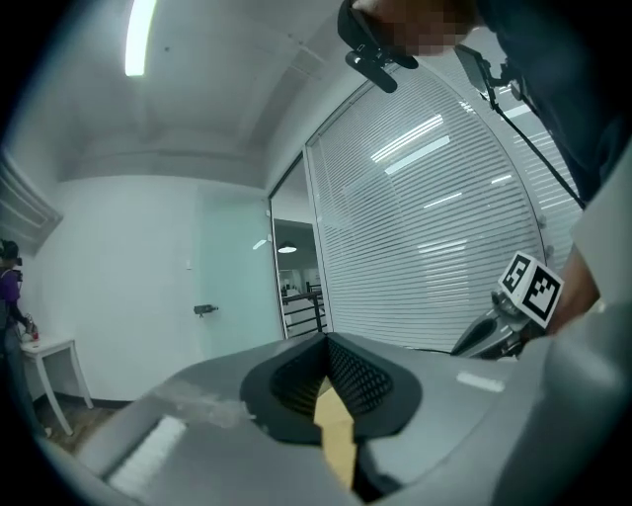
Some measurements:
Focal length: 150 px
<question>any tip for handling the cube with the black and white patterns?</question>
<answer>don't cover or smudge the patterns</answer>
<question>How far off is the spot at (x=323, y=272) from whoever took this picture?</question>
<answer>Roughly 1.012 metres.</answer>
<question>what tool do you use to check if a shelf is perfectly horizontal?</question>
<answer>a spirit level</answer>
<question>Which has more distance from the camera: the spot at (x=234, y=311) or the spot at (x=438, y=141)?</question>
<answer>The spot at (x=234, y=311).</answer>
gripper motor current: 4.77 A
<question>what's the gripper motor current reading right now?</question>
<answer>4.77 A</answer>
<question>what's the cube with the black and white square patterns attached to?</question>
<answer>a grey handheld device</answer>
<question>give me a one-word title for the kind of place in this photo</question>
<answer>indoors</answer>
